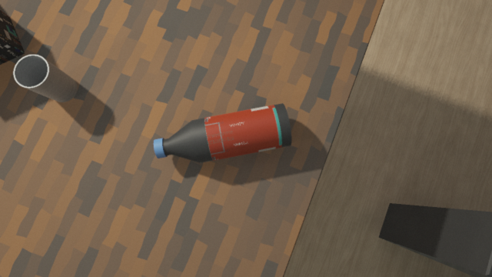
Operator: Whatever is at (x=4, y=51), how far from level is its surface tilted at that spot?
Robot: 90 deg.
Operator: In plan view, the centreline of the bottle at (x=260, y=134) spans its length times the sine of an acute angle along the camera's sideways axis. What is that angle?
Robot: 80 deg.
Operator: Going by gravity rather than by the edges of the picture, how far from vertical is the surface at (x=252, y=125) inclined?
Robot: 88 deg.
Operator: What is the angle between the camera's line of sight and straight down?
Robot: 10 deg.
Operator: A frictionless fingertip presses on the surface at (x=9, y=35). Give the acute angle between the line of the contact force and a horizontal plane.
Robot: 0 deg.
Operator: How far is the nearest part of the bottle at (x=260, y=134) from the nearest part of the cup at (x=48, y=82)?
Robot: 17.1 cm.
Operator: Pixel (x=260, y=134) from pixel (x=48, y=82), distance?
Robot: 32.3 cm.
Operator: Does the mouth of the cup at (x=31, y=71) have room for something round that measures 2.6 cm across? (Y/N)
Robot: Y.
